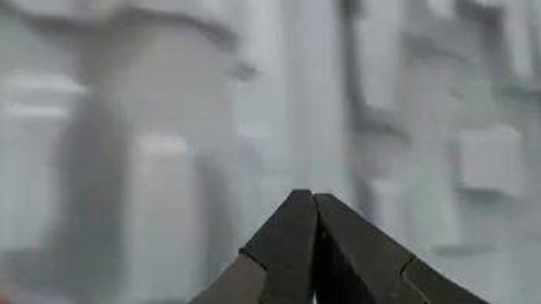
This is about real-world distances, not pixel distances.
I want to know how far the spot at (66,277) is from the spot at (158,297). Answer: ~2.6cm
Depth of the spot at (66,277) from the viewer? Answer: ~13.7cm
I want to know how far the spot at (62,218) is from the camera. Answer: ~13.7cm
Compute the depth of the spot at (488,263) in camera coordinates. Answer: ~18.6cm
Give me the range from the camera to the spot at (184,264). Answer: ~14.9cm
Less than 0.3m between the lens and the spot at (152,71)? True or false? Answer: true
